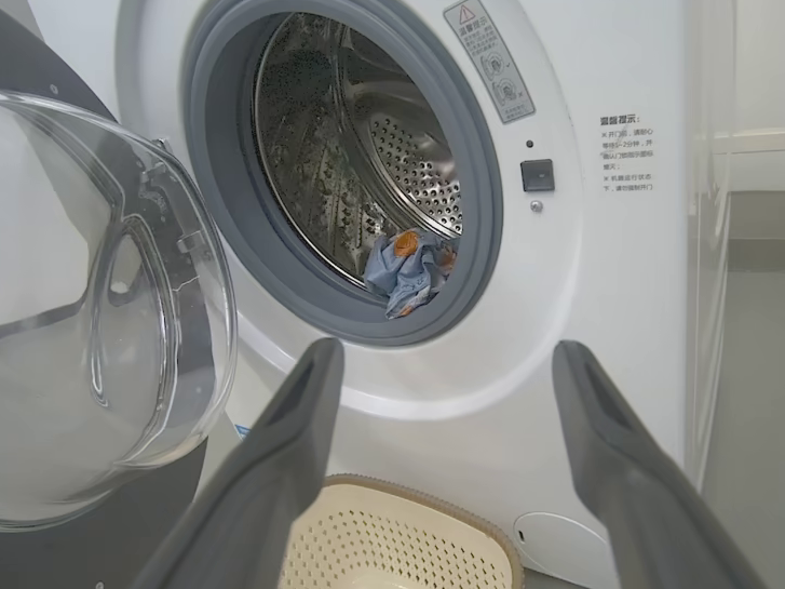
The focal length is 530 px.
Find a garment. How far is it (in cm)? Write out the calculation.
Pixel: (411, 259)
Edge pixels: (389, 318), (422, 230)
Size in pixels = √((422 − 389)² + (318 − 230)²) = 94 px
True size ≈ 10.0 cm
Depth = focal length × true size ÷ size in pixels = 530 × 10.0 ÷ 94 = 56.4 cm
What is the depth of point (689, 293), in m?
0.351
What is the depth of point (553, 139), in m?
0.351
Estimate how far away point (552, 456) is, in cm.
47.6
